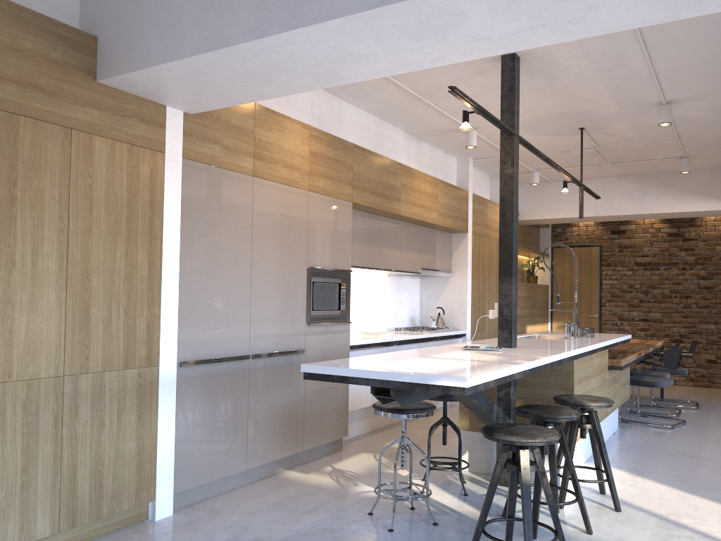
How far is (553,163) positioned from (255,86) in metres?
2.81

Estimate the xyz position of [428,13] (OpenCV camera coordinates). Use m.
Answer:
(0.25, -0.96, 2.26)

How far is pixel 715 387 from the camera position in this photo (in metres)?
9.04

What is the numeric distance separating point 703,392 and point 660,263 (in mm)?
2004

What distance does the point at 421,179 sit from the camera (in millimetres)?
6143

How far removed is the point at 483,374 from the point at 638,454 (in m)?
3.11

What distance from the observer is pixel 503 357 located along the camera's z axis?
3.42 m

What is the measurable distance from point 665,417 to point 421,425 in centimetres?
264

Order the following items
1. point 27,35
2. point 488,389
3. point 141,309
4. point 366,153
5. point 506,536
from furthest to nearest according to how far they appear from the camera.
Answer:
point 366,153
point 488,389
point 141,309
point 506,536
point 27,35

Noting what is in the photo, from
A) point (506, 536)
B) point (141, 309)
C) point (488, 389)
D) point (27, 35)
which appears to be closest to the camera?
point (27, 35)

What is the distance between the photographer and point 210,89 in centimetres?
313

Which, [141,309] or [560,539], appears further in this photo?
[141,309]

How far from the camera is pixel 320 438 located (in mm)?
4675

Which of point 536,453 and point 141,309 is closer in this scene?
point 536,453

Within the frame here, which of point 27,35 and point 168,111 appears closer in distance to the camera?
point 27,35

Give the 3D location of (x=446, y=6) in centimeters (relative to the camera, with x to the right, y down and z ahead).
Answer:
(30, -96, 220)

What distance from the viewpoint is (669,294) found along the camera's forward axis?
9.39m

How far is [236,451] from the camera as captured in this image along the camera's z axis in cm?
389

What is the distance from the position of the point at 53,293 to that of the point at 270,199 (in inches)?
65.1

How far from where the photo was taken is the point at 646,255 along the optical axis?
957 centimetres

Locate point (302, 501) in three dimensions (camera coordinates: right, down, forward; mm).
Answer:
(-346, 1320, 3717)

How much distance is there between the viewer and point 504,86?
4.18 m

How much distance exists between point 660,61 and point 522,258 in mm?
5917
